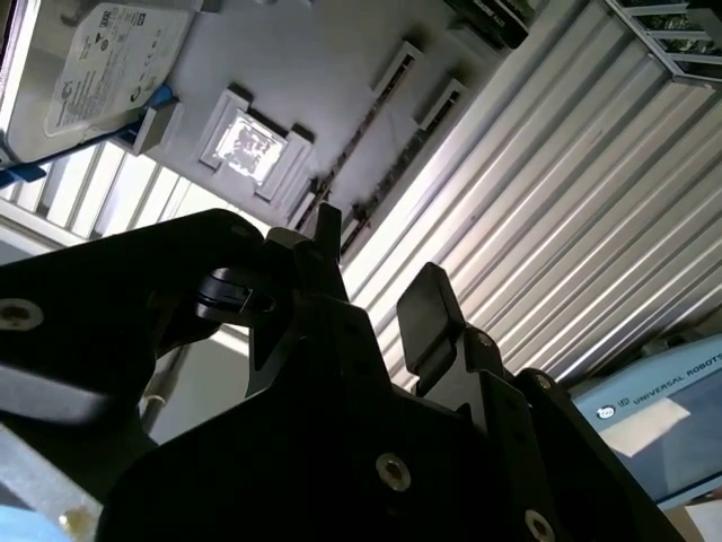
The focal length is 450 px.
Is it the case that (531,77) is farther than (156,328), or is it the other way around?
(531,77)

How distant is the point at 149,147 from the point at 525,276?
0.978 feet

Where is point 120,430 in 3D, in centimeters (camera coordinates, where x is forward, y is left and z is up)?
(6.7, 3.6, -2.4)

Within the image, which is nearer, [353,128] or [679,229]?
[353,128]

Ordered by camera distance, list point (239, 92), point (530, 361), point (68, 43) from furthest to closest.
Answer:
point (530, 361), point (239, 92), point (68, 43)

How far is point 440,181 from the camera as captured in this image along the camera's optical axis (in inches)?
12.95

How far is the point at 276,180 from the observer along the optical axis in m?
0.31

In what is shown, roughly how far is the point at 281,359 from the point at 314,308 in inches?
0.53

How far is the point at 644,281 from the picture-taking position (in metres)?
0.38

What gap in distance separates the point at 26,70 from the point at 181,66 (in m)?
0.14

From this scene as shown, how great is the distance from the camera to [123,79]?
0.22m

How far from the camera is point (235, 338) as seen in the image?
393 millimetres

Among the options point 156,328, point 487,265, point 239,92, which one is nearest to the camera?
point 156,328

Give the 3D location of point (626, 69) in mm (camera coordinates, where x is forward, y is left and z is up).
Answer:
(293, -177, 133)

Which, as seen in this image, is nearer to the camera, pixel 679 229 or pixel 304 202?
pixel 304 202

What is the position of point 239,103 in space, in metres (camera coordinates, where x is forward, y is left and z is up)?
(0.283, 0.077, 0.106)

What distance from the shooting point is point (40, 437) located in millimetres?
61

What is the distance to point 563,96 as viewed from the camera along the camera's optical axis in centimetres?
30.1

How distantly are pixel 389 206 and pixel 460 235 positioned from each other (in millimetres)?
63

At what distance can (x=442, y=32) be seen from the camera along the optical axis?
273mm

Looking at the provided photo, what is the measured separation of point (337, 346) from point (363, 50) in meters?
0.25

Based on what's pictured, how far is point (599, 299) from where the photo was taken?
38.4 cm

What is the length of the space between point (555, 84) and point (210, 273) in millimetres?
288
